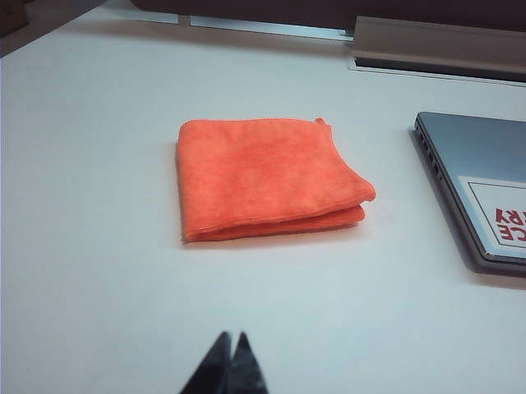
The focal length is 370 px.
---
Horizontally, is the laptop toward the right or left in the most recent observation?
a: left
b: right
b
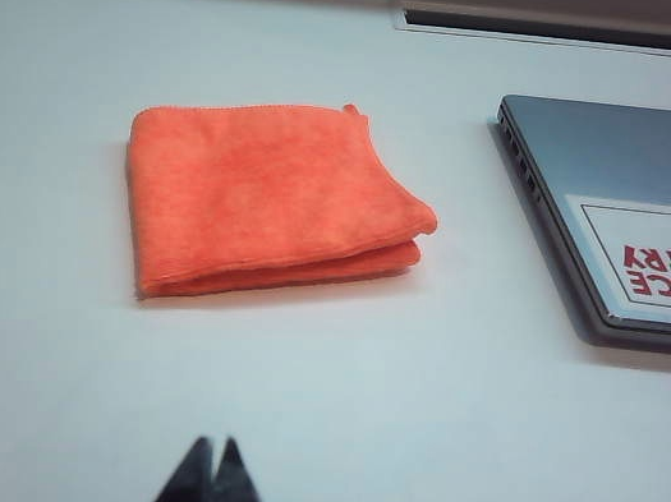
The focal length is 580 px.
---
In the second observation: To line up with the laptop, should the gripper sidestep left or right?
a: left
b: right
b
